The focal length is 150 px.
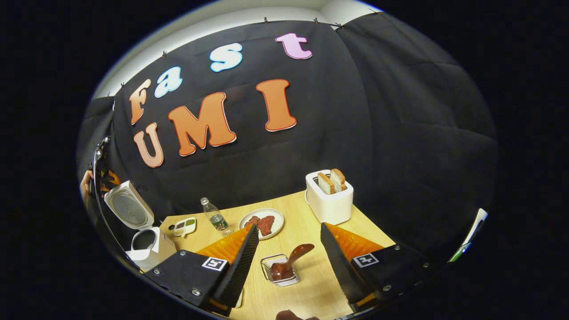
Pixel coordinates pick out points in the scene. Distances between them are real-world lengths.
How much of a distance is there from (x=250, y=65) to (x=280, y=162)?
0.62 m

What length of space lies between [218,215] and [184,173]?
45.0cm

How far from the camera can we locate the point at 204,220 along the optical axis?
642mm

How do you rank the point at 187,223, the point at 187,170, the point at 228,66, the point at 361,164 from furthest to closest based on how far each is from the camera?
the point at 361,164 → the point at 187,170 → the point at 187,223 → the point at 228,66

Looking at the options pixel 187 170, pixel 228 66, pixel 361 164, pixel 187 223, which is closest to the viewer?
pixel 228 66

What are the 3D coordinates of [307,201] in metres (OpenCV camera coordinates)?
(0.109, 0.207, 0.663)

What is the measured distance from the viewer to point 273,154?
2.434 feet

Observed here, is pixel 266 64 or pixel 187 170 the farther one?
pixel 187 170

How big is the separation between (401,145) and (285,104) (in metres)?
0.65

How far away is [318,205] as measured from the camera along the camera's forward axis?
46.1 centimetres

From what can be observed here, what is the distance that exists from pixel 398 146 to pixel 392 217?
49.1 centimetres

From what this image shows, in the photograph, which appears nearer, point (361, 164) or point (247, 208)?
point (247, 208)

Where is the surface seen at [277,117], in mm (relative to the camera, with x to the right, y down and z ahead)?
(-39, -260, 680)

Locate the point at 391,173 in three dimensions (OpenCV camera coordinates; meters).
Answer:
(0.597, 0.062, 0.641)

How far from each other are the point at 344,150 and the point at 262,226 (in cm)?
63.7

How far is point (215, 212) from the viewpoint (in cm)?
47.2

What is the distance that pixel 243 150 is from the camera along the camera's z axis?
0.71 meters

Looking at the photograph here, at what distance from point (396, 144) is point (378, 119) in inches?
7.81

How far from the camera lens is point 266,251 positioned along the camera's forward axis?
0.41m

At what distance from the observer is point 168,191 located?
746 millimetres

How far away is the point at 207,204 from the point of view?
459 mm

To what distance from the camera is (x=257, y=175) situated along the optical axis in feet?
2.53
